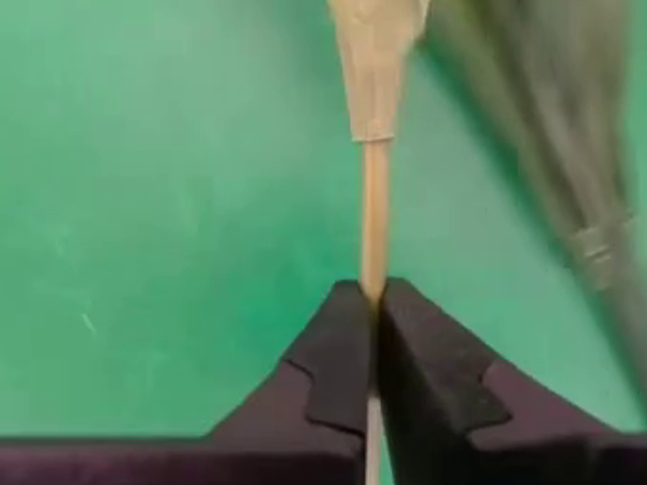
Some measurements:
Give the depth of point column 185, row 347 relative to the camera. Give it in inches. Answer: Looks like 6.6 in.
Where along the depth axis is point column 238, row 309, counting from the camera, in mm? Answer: Looks like 168 mm.
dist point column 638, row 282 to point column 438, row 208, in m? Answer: Somewhere around 0.058 m.
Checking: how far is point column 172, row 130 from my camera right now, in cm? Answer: Roughly 16.9 cm.
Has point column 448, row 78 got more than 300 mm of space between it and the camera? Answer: Nope
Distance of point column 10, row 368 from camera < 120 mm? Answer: Nope
